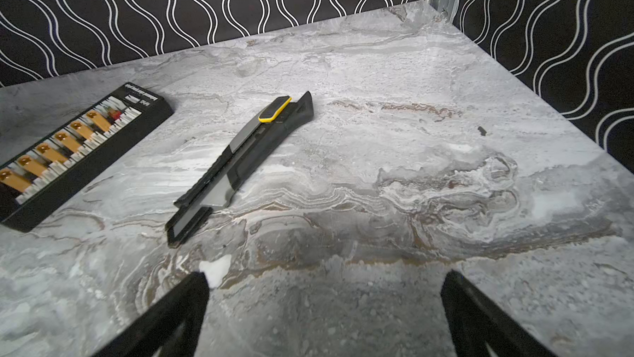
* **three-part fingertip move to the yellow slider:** left by 49 mm / up by 26 mm / forward by 140 mm
